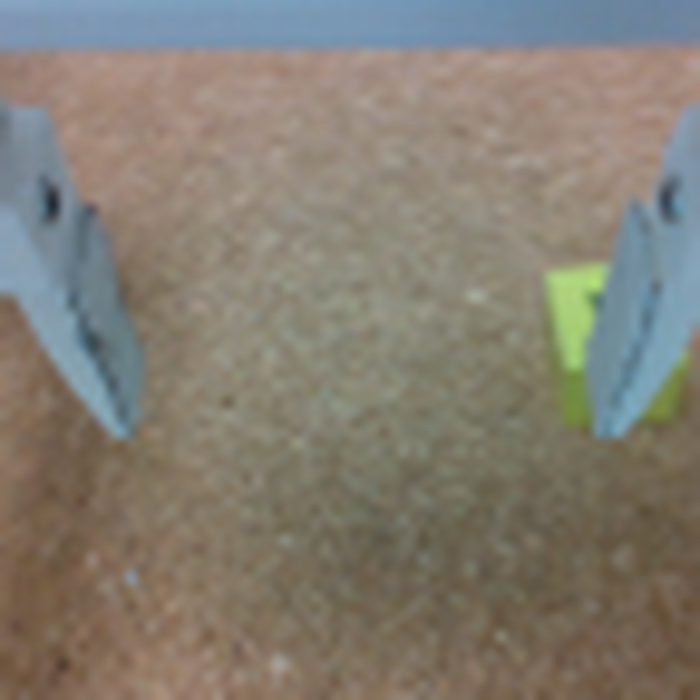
> how far apart the block at <578, 335> and the surface at <306, 627>
The surface at <306, 627> lies at a distance from the block at <578, 335> of about 11.1 cm.
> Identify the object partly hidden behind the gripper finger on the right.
It is a yellow-green block.
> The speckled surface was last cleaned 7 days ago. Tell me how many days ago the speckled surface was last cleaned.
It was last cleaned 7 days ago.
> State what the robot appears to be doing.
It seems to be reaching with an open gripper, possibly to pick up a block.
> What distance separates the surface at <218, 627> from the camera?
Looking through the camera, the surface at <218, 627> is about 28.7 cm away.
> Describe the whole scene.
Two grey gripper fingers reach in from the left and right sides over a speckled brown surface. A yellow-green block sits partly hidden behind the right finger. A blue-grey strip runs along the top edge of the picture.
> How far is the block at <578, 335> from where the picture was taken?
The block at <578, 335> has a depth from the camera of 28.4 cm.
